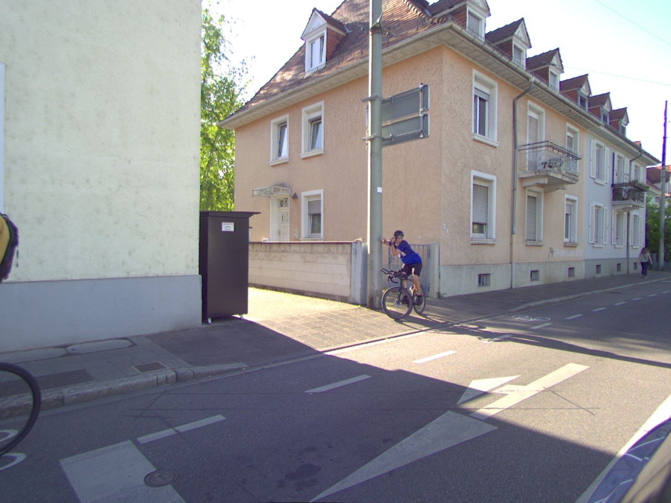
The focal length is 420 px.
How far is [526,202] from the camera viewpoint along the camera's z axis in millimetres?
16411

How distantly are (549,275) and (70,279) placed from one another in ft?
57.6

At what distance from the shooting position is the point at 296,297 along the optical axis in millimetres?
10565

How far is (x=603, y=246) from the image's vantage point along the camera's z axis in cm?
2319

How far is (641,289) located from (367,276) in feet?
42.1

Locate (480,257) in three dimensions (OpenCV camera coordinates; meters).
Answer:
(4.68, 0.21, 13.97)

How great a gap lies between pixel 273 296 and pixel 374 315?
3.05 meters

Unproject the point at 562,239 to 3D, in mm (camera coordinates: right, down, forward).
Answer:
(9873, -524, 19056)

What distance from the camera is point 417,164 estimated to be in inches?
511

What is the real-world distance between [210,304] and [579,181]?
19378mm

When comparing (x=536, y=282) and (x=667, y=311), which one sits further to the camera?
(x=536, y=282)

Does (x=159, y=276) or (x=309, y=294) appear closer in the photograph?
(x=159, y=276)

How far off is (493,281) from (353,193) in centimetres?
557

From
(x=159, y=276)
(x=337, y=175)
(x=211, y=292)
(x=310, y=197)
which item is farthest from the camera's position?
(x=310, y=197)

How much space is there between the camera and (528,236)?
16536 millimetres

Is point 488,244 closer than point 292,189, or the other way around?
point 488,244

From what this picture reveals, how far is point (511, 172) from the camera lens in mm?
15462

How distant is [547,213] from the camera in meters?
17.8

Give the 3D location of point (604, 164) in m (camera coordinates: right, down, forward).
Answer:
(14.40, -4.52, 23.53)

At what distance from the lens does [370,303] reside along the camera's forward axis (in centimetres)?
974

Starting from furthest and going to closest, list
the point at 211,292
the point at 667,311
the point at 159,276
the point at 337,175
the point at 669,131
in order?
the point at 669,131
the point at 337,175
the point at 667,311
the point at 211,292
the point at 159,276

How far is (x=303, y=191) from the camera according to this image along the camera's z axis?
16.8 metres

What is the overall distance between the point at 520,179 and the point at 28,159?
15.4 meters
